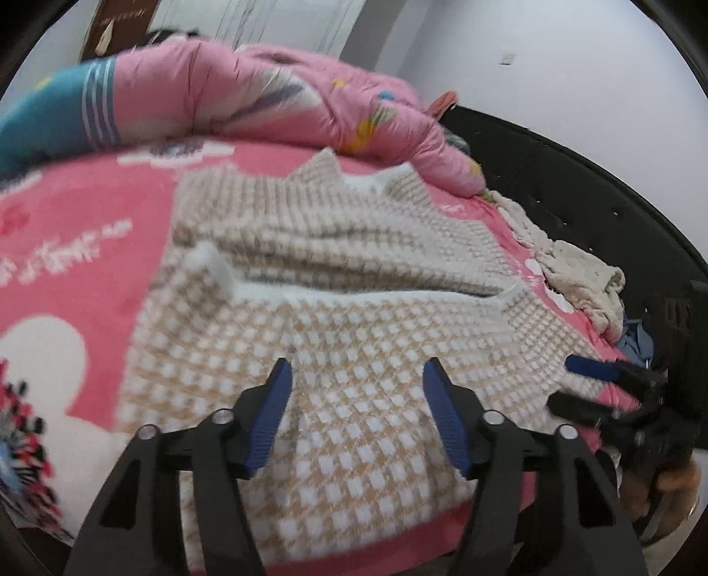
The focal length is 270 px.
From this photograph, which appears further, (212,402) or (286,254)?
(286,254)

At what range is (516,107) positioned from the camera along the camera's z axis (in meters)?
0.902

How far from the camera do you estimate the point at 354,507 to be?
0.097 metres

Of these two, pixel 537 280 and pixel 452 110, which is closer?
pixel 537 280

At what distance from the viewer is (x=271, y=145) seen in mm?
573

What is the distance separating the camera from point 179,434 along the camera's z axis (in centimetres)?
6.7

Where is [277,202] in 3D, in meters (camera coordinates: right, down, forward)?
(-0.073, -0.091, 0.241)

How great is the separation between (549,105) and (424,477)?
4.474 feet

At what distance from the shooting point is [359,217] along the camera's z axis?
0.853 ft

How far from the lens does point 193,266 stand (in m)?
0.157

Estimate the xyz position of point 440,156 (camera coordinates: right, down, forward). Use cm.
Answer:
(27.5, -45.0, 75.2)

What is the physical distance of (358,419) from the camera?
0.132 meters

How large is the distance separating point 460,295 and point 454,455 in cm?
18.9

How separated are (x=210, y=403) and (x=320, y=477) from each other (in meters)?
0.064

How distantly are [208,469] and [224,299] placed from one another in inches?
5.00

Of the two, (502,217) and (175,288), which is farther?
(502,217)

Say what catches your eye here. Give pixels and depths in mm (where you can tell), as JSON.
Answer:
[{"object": "bed sheet", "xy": [80, 248]}, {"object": "tan-and-white checked sweater", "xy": [354, 319], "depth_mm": 181}, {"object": "cream garment", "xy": [580, 275], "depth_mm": 495}, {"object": "black headboard", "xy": [575, 186], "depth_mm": 652}, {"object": "pink quilt", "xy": [275, 102], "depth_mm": 514}]

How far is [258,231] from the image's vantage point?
19.3 cm
